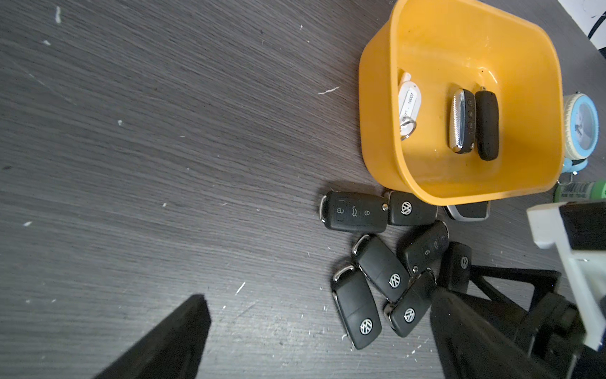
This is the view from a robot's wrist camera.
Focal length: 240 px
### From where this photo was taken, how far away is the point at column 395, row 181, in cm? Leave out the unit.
19.0

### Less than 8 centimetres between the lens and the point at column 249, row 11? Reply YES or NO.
NO

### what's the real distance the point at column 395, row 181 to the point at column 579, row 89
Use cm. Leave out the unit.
51.4

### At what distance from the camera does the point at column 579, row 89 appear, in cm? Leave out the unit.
40.1

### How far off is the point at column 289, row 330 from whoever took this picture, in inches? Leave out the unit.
8.3

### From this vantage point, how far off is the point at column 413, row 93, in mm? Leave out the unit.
226

